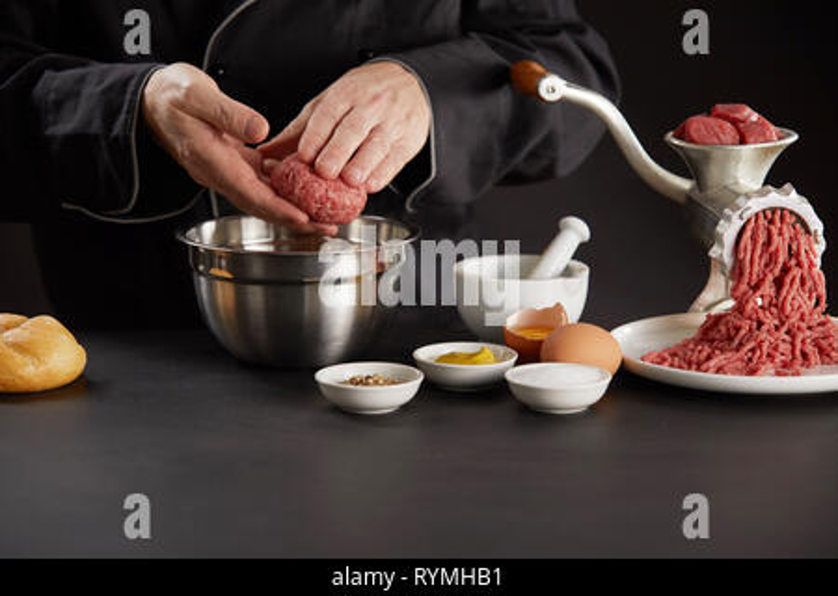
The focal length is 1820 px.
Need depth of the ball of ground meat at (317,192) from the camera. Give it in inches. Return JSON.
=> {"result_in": 59.0}
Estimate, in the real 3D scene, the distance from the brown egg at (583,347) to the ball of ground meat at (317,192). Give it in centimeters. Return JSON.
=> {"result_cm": 25.3}
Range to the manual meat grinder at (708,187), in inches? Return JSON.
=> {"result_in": 60.3}
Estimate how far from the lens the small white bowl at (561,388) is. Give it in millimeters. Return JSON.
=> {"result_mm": 1399}
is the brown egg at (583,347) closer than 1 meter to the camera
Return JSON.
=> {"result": false}
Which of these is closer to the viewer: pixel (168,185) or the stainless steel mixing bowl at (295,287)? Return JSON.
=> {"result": "stainless steel mixing bowl at (295,287)"}
